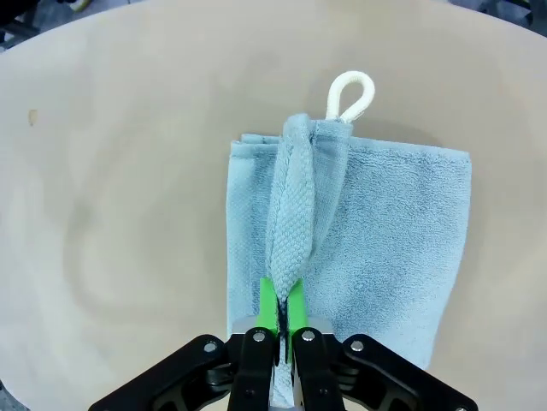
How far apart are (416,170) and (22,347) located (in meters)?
0.561

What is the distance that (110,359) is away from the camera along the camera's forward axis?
0.295 m

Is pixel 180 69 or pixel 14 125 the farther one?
pixel 14 125

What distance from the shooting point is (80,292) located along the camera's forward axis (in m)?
0.283

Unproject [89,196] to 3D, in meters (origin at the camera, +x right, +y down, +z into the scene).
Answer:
(-0.176, -0.015, 0.259)

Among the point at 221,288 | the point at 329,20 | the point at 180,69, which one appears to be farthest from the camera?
the point at 221,288

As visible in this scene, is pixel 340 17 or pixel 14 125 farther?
pixel 14 125

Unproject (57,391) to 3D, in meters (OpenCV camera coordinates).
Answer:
(-0.340, 0.279, 0.340)

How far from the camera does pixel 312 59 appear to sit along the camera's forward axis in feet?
0.684

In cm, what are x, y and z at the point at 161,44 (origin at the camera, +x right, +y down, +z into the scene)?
(-9.6, -14.2, 22.3)

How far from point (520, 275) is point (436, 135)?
149 millimetres

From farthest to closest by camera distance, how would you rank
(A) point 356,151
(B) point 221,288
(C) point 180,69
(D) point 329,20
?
(B) point 221,288, (C) point 180,69, (D) point 329,20, (A) point 356,151

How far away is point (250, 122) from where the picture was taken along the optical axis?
224mm

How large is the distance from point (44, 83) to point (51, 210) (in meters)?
0.139

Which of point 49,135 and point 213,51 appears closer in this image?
point 213,51

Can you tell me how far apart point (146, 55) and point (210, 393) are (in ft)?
0.829

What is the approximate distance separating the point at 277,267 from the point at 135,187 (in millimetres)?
173

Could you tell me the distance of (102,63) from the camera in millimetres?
233

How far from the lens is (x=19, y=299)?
1.023 feet

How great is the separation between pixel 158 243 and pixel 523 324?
351 millimetres

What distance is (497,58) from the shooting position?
7.18 inches

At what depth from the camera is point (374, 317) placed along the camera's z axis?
19.5cm

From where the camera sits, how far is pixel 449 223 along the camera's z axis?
0.179 m
